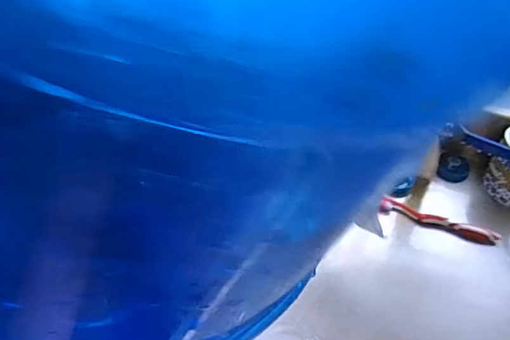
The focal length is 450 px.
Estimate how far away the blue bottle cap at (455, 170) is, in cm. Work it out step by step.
Opposite edges: (437, 168), (470, 168)
True size ≈ 5.4 cm
Size in the image = 470 - 437 = 33 px
Distance from the camera = focal length × true size / size in the image = 450 × 5.4 / 33 = 73.6 cm
